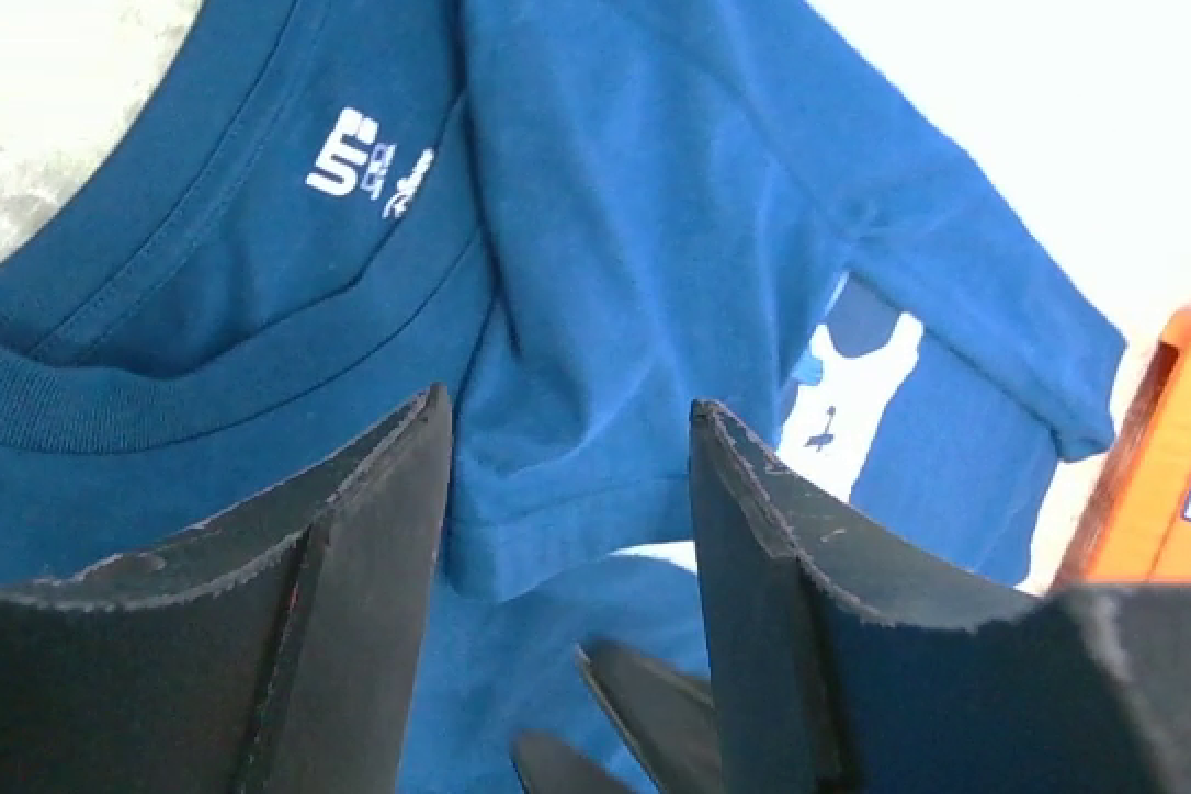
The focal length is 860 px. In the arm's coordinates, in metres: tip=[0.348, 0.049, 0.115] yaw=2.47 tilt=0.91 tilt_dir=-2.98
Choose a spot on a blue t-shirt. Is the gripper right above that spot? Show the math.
Blue t-shirt: at (496, 130)
Going straight down, the gripper lands at: (323, 301)
Offset right in the image ~ 0.048 m
Offset up in the image ~ 0.043 m
Image right, in the arm's axes = (cos(yaw), sin(yaw)) = (cos(2.47), sin(2.47)) = (-0.783, 0.622)
Image up, in the arm's axes = (-sin(yaw), cos(yaw)) = (-0.622, -0.783)
Move = offset right * image right + offset up * image up = 0.048 * (-0.783, 0.622) + 0.043 * (-0.622, -0.783) = (-0.064, -0.004) m
Target = tip + move = (0.348, 0.049) + (-0.064, -0.004) = (0.284, 0.045) m
Length of the move = sqrt((-0.064)**2 + (-0.004)**2) = 0.064 m
Lined up (within 0.02 m)? 0.064 >= 0.02, so no
